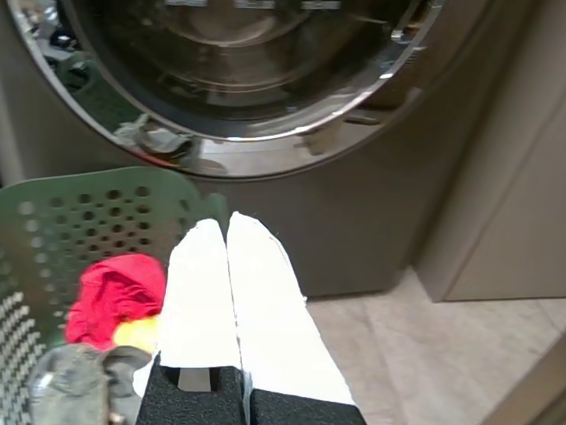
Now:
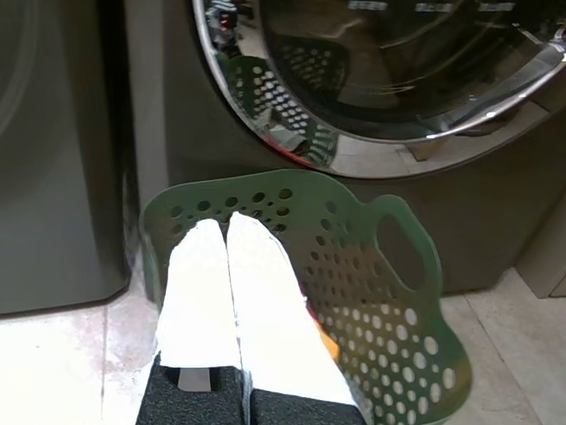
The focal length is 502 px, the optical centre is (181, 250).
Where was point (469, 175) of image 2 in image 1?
[332, 176]
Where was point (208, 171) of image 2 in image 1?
[63, 167]
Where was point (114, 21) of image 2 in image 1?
out of view
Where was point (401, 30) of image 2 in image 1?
[228, 29]
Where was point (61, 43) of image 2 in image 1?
out of view
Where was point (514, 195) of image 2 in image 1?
[386, 198]
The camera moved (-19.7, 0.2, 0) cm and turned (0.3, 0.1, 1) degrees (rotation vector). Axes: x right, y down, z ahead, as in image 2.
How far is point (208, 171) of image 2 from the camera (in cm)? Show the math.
In image 1: (63, 167)
Lens distortion: small
Without the rotation = (63, 167) rotated by (-0.3, -0.1, -1) degrees = (61, 172)
Shift in x = 61 − 208 = -147 px
Pixels from centre = 61 − 181 = -120 px
Depth = (focal length × move right − pixels from centre × move ahead) / shift = (502 × (-19.7) − (-120) × 0) / (-147) = (-9889.4 − 0) / (-147) = -9889.4 / (-147) = 67.3 cm
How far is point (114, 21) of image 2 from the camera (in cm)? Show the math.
In image 1: out of view, so can't triangulate
Depth by eye ≈ 58.1 cm
